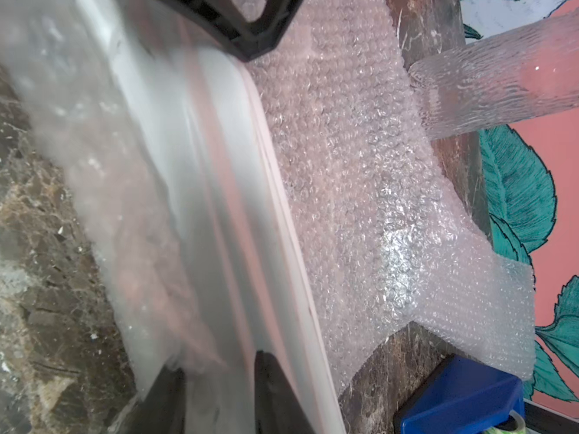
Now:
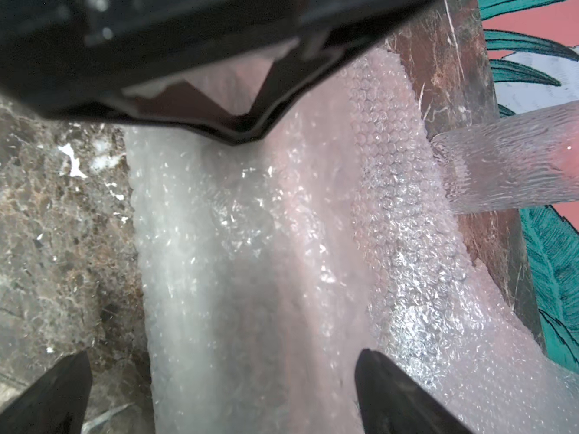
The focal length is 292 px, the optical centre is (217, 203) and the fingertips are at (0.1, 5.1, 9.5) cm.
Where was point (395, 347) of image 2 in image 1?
[385, 267]
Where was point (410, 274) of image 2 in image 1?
[395, 201]
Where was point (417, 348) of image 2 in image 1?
[404, 265]
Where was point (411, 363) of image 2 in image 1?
[400, 278]
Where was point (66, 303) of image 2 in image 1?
[100, 289]
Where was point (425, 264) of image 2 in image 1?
[408, 190]
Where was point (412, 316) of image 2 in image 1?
[399, 238]
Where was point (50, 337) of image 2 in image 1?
[92, 324]
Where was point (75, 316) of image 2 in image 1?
[111, 300]
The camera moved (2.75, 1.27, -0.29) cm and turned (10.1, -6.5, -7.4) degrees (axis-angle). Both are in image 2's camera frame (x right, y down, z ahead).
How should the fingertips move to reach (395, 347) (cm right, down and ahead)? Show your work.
Same point in image 1: (385, 267)
Lens distortion: small
Without the rotation = (385, 267) rotated by (-10.1, 6.5, 7.4) degrees = (431, 359)
Parallax in x = 431 − 395 = 36 px
Pixels from centre = 431 − 217 = 214 px
Depth = (focal length × move right − pixels from centre × move ahead) / parallax = (292 × 2.75 − 214 × (-0.29)) / 36 = (803 − (-62.06)) / 36 = 865.06 / 36 = 24.0 cm
Right of the camera ≈ 14.6 cm
Down from the camera ≈ 11.0 cm
From the fingertips = (right, down, depth) − fingertips = (14.6, 11.0, 24.0) − (0.1, 5.1, 9.5) = (14.5, 5.9, 14.5) cm
Between the fingers? no
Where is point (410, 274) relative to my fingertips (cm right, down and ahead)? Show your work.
Same point in image 1: (395, 201)
Lens distortion: small
Without the rotation = (395, 201) rotated by (-10.1, 6.5, 7.4) degrees = (444, 283)
Parallax in x = 444 − 410 = 34 px
Pixels from centre = 444 − 217 = 227 px
Depth = (focal length × move right − pixels from centre × move ahead) / parallax = (292 × 2.75 − 227 × (-0.29)) / 34 = (803 − (-65.83)) / 34 = 868.83 / 34 = 25.6 cm
Right of the camera ≈ 16.9 cm
Down from the camera ≈ 5.8 cm
From the fingertips = (right, down, depth) − fingertips = (16.9, 5.8, 25.6) − (0.1, 5.1, 9.5) = (16.8, 0.7, 16.1) cm
Between the fingers? no
